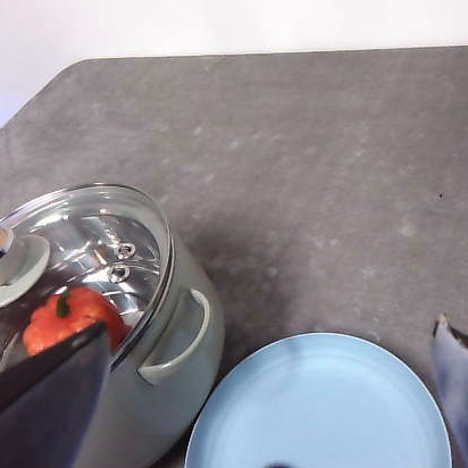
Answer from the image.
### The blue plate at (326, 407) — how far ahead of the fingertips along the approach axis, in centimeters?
22.7 cm

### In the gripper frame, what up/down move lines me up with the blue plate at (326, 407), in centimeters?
Down 21.2 cm

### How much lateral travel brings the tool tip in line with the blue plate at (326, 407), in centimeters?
Right 4.6 cm

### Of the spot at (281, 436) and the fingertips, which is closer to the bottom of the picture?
The spot at (281, 436)

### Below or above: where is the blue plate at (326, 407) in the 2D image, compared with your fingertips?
Below

